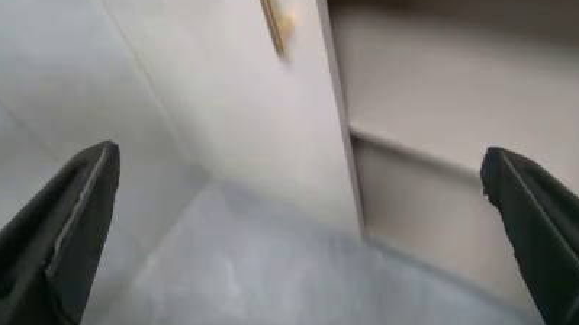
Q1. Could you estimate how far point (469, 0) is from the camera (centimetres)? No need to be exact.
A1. 69 centimetres.

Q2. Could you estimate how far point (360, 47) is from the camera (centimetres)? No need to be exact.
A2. 69 centimetres.

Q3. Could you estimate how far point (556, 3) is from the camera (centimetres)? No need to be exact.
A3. 65 centimetres.

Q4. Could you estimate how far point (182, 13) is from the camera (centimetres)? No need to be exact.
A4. 62 centimetres.

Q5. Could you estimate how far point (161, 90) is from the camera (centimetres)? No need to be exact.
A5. 85 centimetres.

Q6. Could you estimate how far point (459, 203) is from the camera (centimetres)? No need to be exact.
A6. 79 centimetres.

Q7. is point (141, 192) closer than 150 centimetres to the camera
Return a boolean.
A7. True

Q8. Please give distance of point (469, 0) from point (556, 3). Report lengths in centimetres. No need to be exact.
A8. 11 centimetres.

